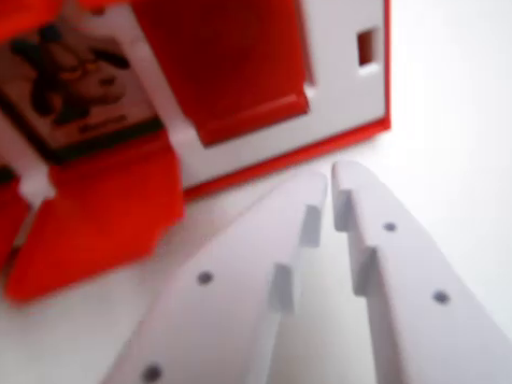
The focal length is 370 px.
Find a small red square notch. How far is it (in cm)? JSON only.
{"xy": [367, 46], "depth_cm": 8.2}
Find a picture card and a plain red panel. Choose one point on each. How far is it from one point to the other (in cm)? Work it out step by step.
Picture card: at (71, 84), depth ≈ 7.5 cm
Plain red panel: at (227, 52), depth ≈ 7.3 cm
Gap in the image plane ≈ 3.2 cm
Depth gap = 7.5 − 7.3 = 0.2 cm
Total distance = √(gap in the image plane² + depth gap²) = √(3.2² + 0.2²) = 3.2 cm
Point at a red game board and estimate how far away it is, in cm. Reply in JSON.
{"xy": [356, 122], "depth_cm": 9.3}
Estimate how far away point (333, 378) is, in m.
0.09
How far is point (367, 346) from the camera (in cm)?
9.5
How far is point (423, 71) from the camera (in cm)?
10.8
